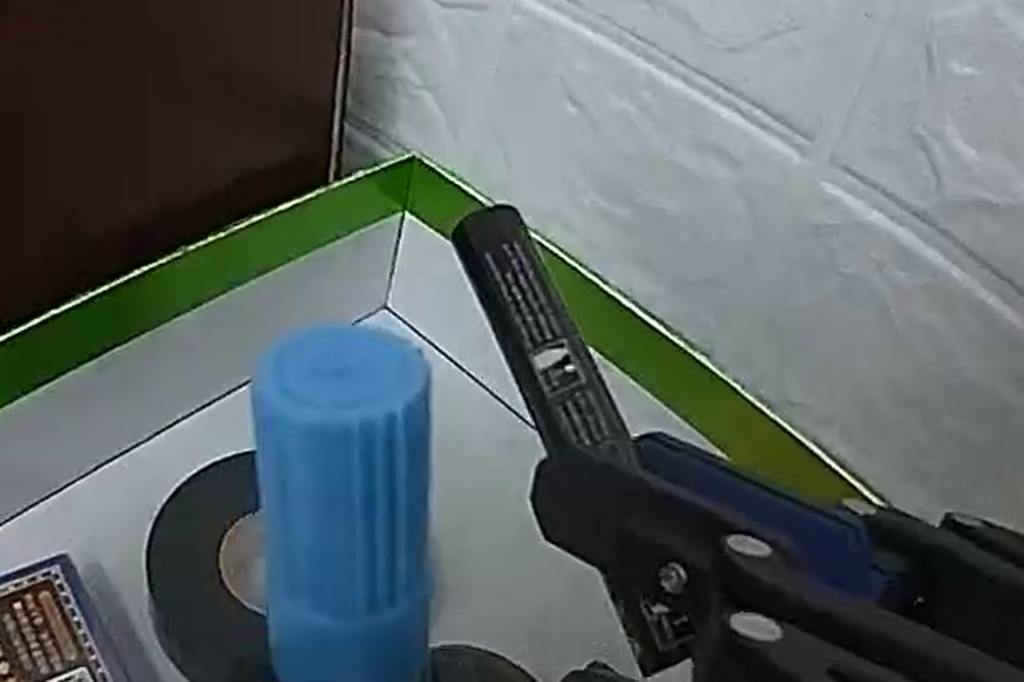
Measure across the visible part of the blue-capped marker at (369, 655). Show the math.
Physical size ≈ 1.6 cm
Opposite edges: (273, 656), (427, 655)
Size in the image = √((427 - 273)² + (656 - 655)²) = 154 px
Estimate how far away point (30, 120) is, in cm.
22.2
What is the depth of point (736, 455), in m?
0.28
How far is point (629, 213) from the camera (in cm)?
27.2
